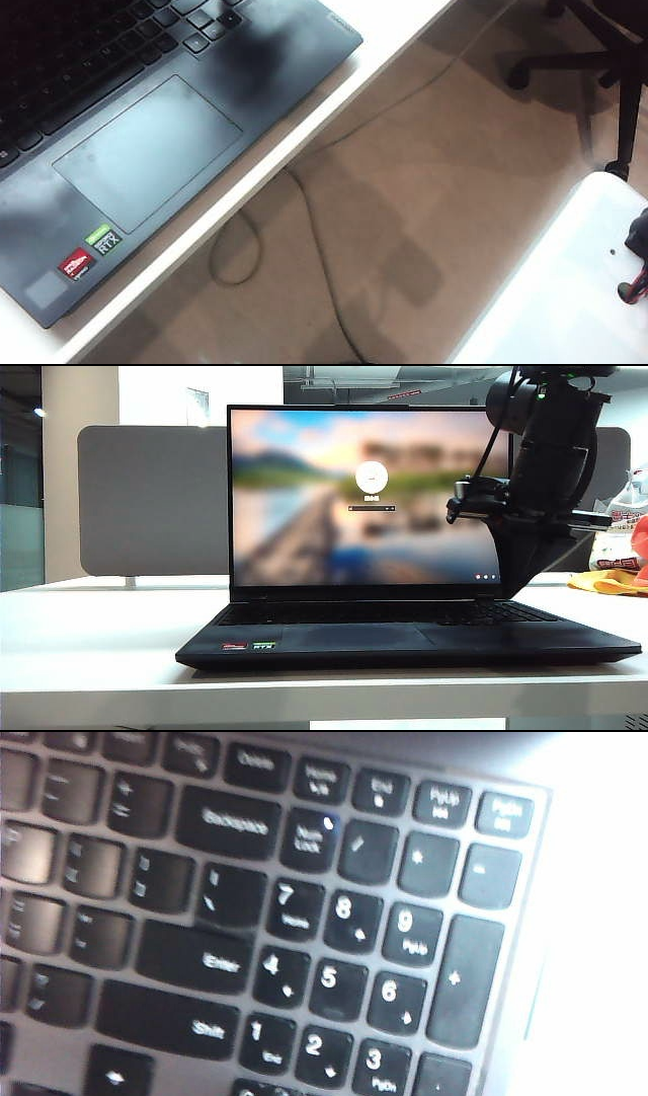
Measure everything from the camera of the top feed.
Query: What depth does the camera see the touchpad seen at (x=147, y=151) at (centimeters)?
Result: about 38.4 centimeters
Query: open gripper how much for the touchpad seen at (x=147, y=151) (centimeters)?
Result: about 7.4 centimeters
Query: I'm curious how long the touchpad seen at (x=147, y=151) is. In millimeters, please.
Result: about 119 millimeters
